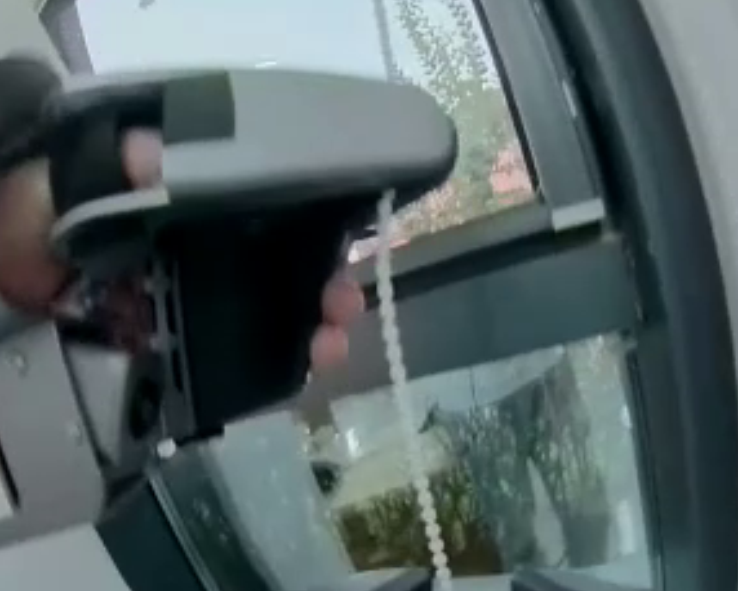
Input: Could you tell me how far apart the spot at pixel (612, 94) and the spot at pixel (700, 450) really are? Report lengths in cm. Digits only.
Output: 20.2
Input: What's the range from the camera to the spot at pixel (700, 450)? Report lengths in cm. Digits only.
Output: 15.1
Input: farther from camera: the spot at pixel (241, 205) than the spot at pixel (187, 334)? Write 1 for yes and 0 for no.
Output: 0
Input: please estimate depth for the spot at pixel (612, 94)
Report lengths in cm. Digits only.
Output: 17.3
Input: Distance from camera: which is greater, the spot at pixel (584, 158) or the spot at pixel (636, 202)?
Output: spot at pixel (584, 158)
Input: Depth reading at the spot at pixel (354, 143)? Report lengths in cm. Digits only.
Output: 9.6
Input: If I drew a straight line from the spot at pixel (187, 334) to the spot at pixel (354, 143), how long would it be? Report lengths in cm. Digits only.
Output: 8.4
